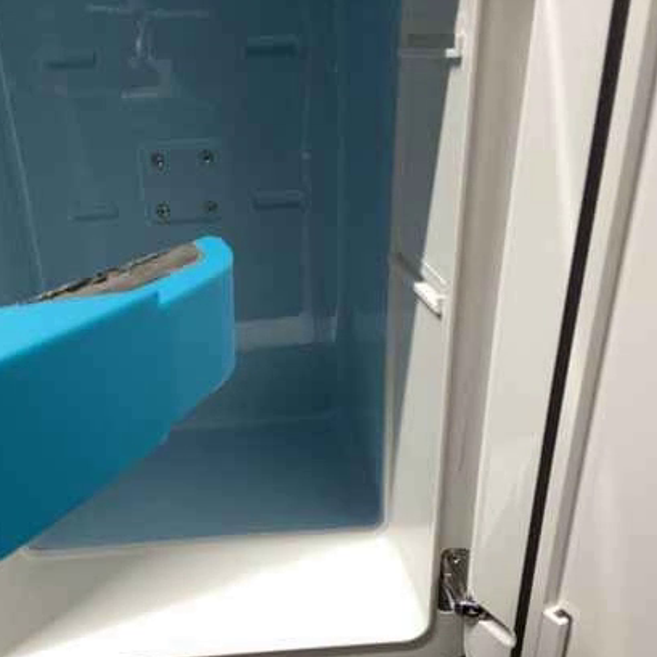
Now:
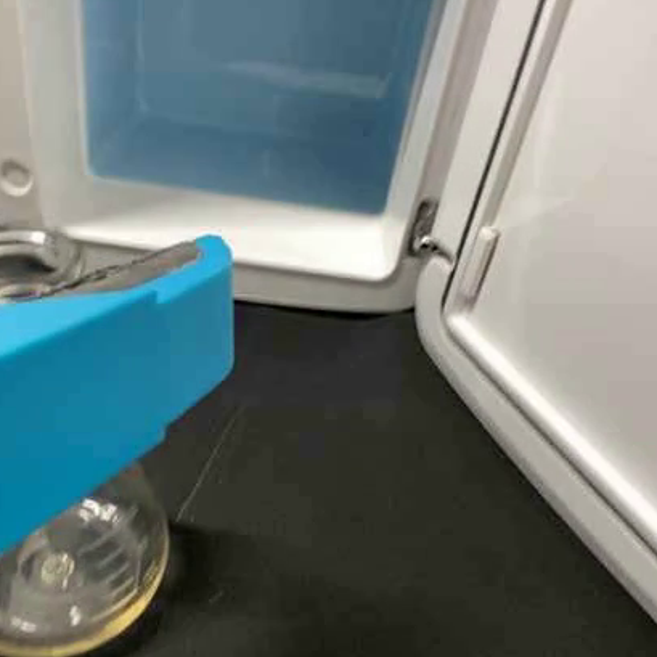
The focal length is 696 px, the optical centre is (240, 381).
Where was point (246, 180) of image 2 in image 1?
[211, 506]
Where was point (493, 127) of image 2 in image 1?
[528, 492]
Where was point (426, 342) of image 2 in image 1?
out of view
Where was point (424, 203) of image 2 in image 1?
[450, 551]
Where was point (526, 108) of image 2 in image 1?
[570, 481]
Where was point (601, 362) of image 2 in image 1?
out of view
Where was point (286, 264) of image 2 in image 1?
[293, 643]
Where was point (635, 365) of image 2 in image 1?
out of view
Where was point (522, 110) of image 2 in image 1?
[567, 483]
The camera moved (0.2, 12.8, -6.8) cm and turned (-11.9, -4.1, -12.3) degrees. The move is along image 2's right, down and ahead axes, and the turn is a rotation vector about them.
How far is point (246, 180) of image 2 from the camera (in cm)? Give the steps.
Same point in image 1: (211, 506)
Lens distortion: small
Without the rotation = (211, 506) rotated by (11.9, 4.1, 12.3) degrees = (250, 358)
Parallax in y = 358 − 180 = 178 px
Pixels from centre = 358 − 381 = -23 px
Depth = (focal length × move down − pixels from centre × move ahead) / parallax = (696 × 12.8 − (-23) × (-6.8)) / 178 = (8908.8 − 156.4) / 178 = 8752.4 / 178 = 49.2 cm
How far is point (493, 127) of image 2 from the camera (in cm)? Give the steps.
Same point in image 1: (528, 492)
Lens distortion: small
Without the rotation = (528, 492) rotated by (11.9, 4.1, 12.3) degrees = (566, 413)
Parallax in y = 413 − 127 = 286 px
Pixels from centre = 413 − 381 = 32 px
Depth = (focal length × move down − pixels from centre × move ahead) / parallax = (696 × 12.8 − 32 × (-6.8)) / 286 = (8908.8 − (-217.6)) / 286 = 9126.4 / 286 = 31.9 cm
